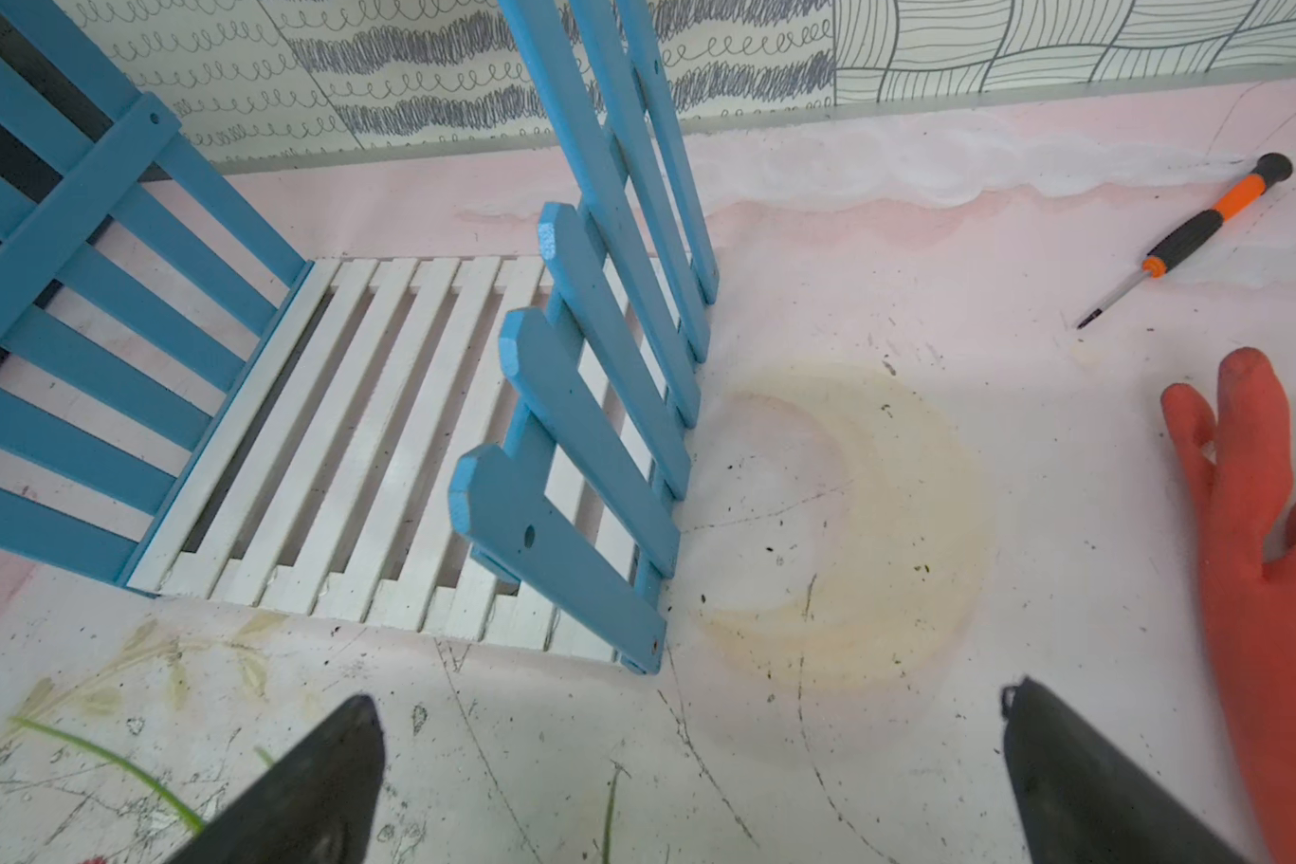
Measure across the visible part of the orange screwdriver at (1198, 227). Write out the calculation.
Physical size ≈ 13.7 cm
Endpoints: (1076, 325), (1286, 157)
Apparent size = √((1286 - 1076)² + (325 - 157)²) = 269 px
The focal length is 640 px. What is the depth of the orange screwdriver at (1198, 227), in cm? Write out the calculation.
Depth = focal length · physical size / apparent size = 640 · 13.7 / 269 = 32.6 cm
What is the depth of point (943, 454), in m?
0.298
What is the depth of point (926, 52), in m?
0.424
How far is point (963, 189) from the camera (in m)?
0.378
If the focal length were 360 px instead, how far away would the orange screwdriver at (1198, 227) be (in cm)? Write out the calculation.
Depth = focal length · physical size / apparent size = 360 · 13.7 / 269 = 18.3 cm
